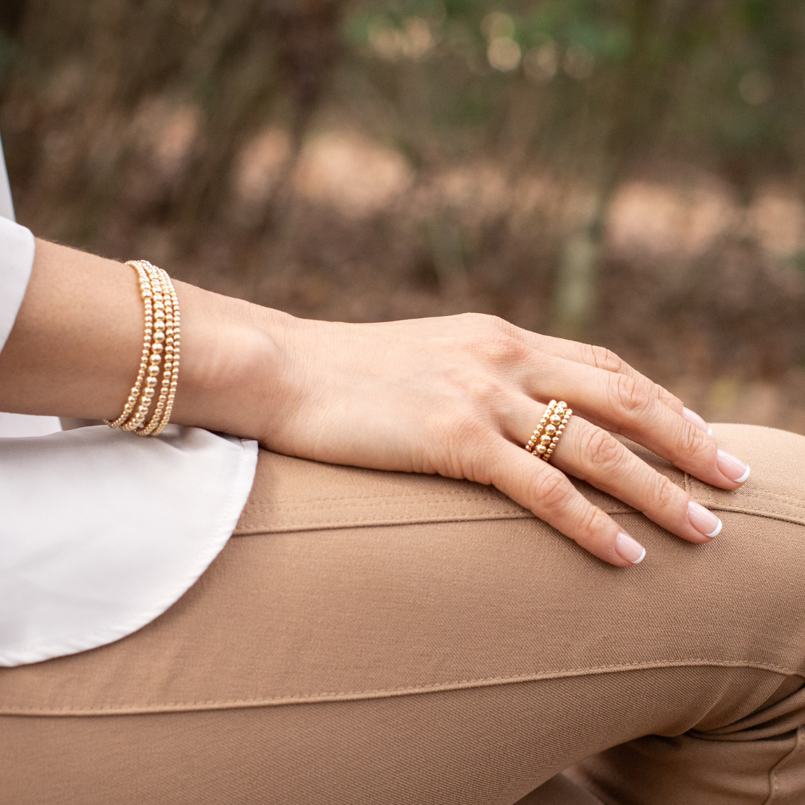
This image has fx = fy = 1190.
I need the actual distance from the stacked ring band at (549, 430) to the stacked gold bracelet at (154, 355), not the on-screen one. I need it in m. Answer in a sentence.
The estimated distance from the stacked gold bracelet at (154, 355) to the stacked ring band at (549, 430) is 0.14 m.
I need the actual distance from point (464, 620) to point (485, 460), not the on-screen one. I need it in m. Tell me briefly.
The estimated distance from point (485, 460) to point (464, 620) is 0.06 m.
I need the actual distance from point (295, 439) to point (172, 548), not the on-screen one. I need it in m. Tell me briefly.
The estimated distance from point (172, 548) to point (295, 439) is 0.06 m.
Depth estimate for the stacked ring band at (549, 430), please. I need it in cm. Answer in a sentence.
Seen from the camera, the stacked ring band at (549, 430) lies at a depth of 42 cm.
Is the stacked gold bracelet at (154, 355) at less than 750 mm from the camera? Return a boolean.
true
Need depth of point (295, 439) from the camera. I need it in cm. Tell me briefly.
Point (295, 439) has a depth from the camera of 42 cm.
